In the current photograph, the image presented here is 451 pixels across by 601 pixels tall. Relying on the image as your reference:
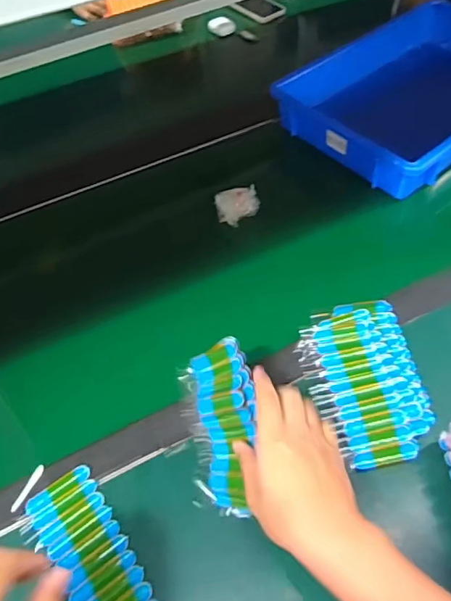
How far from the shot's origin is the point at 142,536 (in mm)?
472

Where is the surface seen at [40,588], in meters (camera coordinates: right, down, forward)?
(-0.115, 0.177, 0.319)

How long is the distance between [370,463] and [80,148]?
0.986 metres

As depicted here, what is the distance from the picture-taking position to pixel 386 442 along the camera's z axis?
48.4 cm

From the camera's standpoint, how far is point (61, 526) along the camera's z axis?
0.477 meters

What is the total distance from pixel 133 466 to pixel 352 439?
220 millimetres

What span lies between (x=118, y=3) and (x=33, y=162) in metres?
0.421

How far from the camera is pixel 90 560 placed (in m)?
0.462

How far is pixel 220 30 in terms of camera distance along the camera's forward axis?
1.035m

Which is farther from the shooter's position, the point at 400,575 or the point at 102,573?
the point at 102,573

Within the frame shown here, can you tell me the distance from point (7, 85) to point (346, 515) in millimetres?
962

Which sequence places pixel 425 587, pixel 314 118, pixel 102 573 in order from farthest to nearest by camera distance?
pixel 314 118 → pixel 102 573 → pixel 425 587

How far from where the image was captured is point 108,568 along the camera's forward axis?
45.5cm

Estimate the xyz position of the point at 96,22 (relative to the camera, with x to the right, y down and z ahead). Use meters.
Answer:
(-0.293, -0.632, 1.048)

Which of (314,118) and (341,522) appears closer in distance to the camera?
(341,522)

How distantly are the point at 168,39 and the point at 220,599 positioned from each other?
1094mm

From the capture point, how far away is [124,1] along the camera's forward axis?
3.499 feet

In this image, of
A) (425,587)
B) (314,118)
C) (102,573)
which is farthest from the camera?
(314,118)

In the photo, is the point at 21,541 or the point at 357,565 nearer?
the point at 357,565

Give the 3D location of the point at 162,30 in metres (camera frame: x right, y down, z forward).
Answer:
(-0.143, -0.610, 1.040)

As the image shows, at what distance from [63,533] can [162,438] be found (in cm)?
12.3

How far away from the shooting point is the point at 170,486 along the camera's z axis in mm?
496

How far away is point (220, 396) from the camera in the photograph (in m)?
0.481
